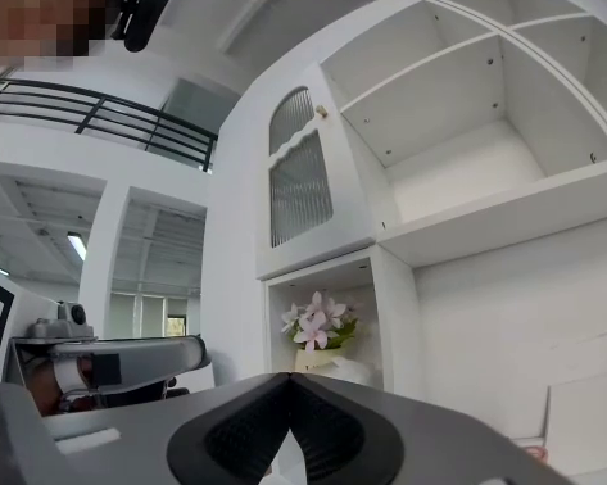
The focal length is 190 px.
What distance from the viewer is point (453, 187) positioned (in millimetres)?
417

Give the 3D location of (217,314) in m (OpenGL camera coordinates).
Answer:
(-0.585, -0.482, -1.179)

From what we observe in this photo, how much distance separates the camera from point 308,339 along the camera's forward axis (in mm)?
324

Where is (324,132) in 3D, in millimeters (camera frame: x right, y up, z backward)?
(46, 240, -406)

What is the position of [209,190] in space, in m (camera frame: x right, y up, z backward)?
(-0.977, 0.572, -1.926)

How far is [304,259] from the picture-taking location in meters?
0.355

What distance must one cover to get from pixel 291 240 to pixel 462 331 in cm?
42.1

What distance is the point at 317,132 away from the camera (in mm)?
426

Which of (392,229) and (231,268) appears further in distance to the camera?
(231,268)

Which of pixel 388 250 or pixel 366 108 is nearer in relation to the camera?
pixel 388 250

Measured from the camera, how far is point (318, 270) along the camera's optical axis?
347 mm

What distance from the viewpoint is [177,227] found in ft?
7.693

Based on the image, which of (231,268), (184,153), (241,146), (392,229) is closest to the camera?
(392,229)

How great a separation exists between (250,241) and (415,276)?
0.813 m

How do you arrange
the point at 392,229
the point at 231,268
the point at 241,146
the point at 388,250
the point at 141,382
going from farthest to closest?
the point at 241,146
the point at 231,268
the point at 388,250
the point at 392,229
the point at 141,382

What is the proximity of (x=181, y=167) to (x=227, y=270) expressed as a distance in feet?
4.465

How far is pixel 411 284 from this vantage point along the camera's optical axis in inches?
15.33

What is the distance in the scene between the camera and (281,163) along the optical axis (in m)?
0.503

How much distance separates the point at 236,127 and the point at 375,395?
2243mm

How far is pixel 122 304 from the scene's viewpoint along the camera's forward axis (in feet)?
13.237

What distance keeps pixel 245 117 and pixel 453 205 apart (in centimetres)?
189.1

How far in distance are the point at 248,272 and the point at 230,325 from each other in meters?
0.350

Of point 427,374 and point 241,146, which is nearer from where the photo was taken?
point 427,374
